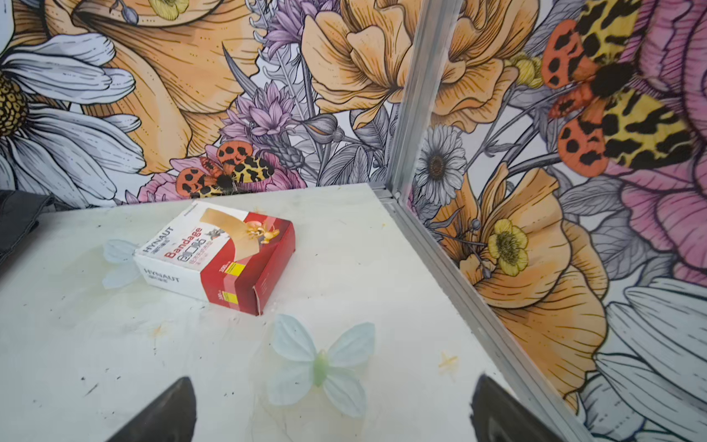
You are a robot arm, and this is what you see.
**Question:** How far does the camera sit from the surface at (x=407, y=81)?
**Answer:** That's 46.6 centimeters.

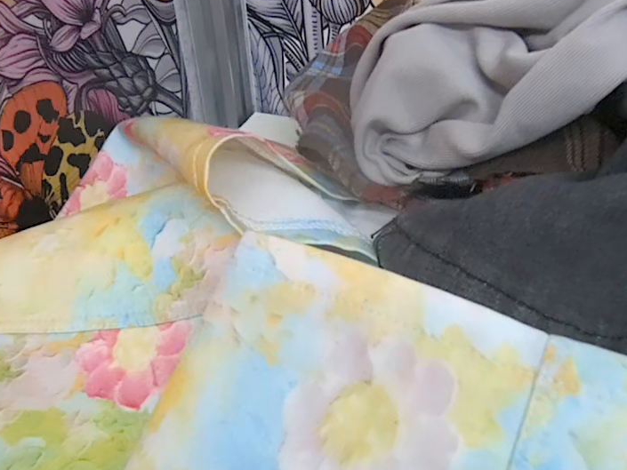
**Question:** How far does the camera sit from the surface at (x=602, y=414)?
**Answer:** That's 13.5 centimeters.

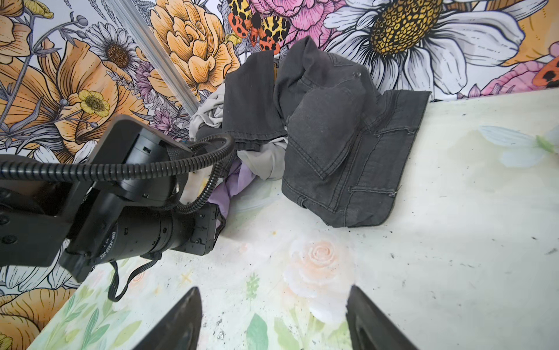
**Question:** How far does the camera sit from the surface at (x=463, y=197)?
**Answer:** That's 24.8 centimeters.

